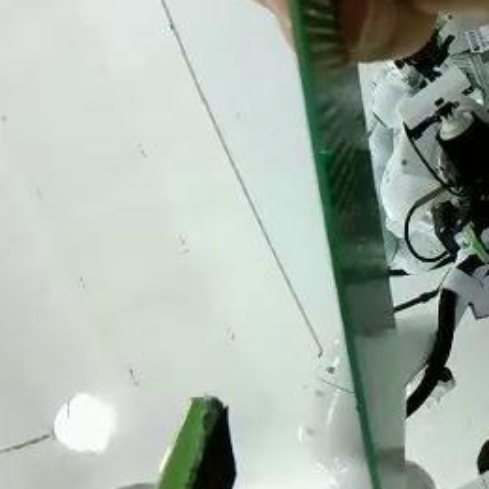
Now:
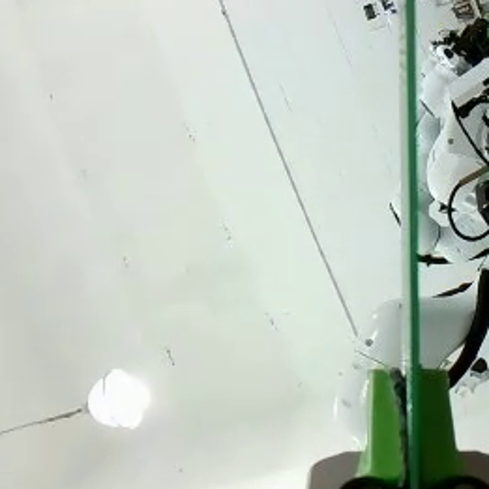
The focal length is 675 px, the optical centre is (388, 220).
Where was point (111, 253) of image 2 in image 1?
[69, 275]
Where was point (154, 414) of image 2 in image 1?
[121, 436]
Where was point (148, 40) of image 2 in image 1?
[98, 58]
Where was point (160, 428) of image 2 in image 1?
[127, 448]
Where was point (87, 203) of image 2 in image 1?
[42, 225]
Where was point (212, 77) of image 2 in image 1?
[163, 93]
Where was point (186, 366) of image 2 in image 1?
[150, 385]
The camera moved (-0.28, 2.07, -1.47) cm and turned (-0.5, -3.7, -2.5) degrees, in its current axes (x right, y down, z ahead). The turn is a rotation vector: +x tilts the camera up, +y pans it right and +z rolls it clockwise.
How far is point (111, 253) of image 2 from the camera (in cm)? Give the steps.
Same point in image 1: (69, 275)
Lens distortion: too large to triangulate
Depth by eye ≈ 529.1 cm
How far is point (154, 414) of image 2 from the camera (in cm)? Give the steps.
Same point in image 1: (121, 436)
Lens distortion: too large to triangulate
Depth by eye ≈ 551.1 cm
